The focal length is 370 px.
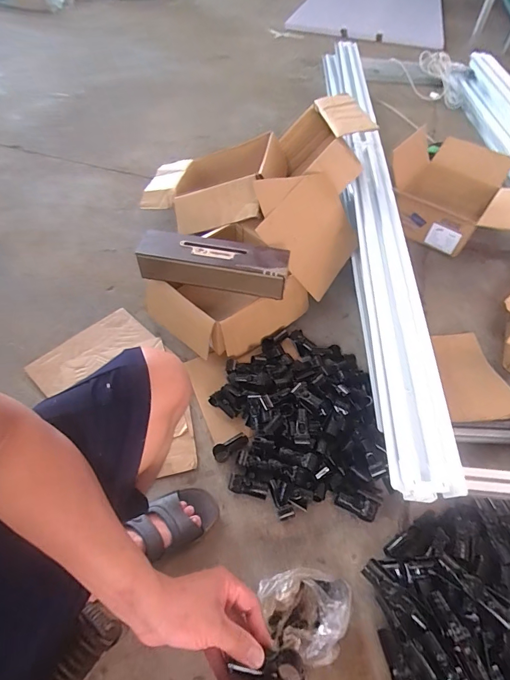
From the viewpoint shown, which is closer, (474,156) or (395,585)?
(395,585)

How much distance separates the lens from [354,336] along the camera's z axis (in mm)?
1015

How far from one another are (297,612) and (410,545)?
249 mm

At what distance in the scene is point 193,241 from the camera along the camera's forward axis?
0.982 metres

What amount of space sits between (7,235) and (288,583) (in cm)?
159.1

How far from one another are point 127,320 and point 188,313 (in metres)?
0.182

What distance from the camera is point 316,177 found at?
1088 millimetres

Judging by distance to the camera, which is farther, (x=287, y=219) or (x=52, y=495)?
(x=287, y=219)

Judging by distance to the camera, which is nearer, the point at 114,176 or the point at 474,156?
the point at 474,156

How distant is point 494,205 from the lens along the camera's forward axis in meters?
1.247

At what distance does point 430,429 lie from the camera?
687mm

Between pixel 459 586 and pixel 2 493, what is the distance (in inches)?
27.92

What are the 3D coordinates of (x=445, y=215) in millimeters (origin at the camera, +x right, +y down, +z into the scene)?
(640, -418, 1242)

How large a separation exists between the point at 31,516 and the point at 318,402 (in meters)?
0.584

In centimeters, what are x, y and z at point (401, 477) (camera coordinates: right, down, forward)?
(24.5, 23.0, 61.9)

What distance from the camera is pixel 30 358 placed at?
1.053m

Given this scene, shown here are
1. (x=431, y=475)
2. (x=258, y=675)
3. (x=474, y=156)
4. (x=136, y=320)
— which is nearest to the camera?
(x=258, y=675)

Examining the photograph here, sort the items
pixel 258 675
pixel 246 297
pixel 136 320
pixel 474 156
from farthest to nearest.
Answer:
pixel 474 156
pixel 136 320
pixel 246 297
pixel 258 675

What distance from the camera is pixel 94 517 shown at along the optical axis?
39.0 cm

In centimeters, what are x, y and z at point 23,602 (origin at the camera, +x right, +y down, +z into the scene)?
(-25.9, 29.3, 41.4)

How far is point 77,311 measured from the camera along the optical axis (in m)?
1.150

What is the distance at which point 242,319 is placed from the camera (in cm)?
93.4

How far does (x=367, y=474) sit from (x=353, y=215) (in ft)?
2.455
